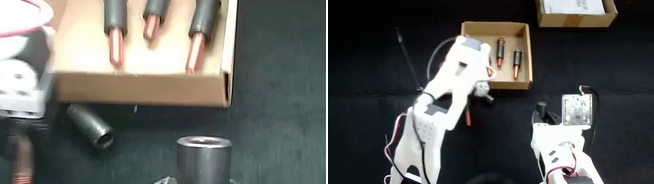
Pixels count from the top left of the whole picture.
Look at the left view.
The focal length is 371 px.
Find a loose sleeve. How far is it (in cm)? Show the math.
Pixel: (96, 130)
Opposite edges: (69, 104), (110, 145)
Size in the image = √((110 − 69)² + (145 − 104)²) = 58 px
True size ≈ 4.0 cm
Depth = focal length × true size ÷ size in the image = 371 × 4.0 ÷ 58 = 25.6 cm
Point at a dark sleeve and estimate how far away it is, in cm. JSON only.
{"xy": [203, 165], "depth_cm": 12.0}
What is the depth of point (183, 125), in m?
0.268
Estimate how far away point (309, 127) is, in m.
0.255
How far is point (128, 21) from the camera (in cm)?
30.6
